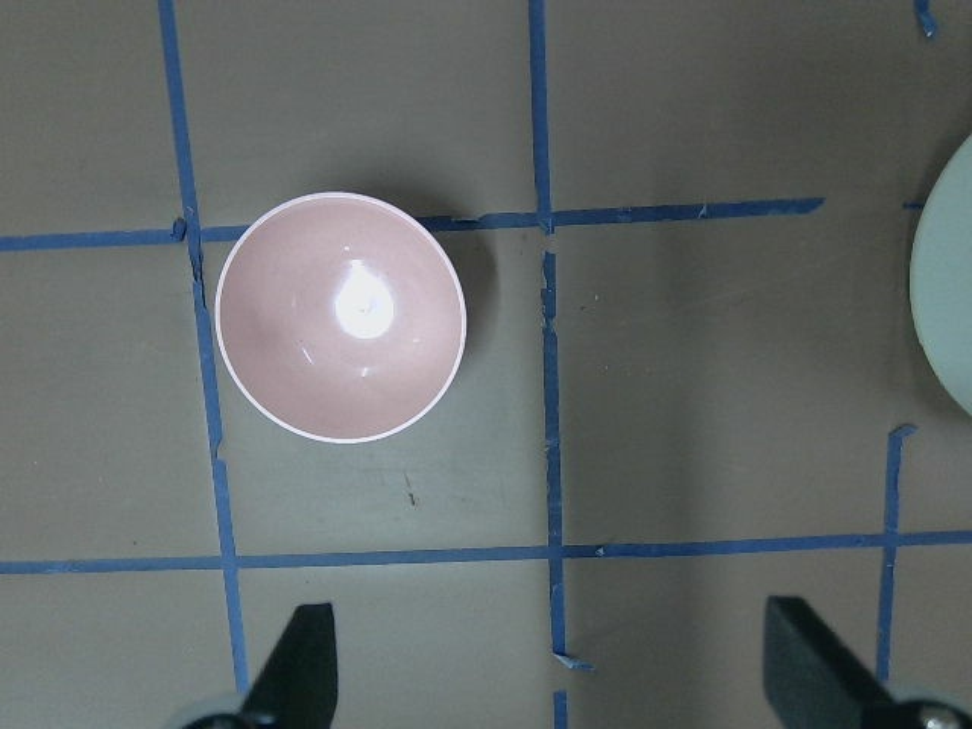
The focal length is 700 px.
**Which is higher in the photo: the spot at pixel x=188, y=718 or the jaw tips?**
the jaw tips

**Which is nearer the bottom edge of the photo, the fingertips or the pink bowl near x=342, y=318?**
the fingertips

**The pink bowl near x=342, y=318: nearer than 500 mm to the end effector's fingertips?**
yes

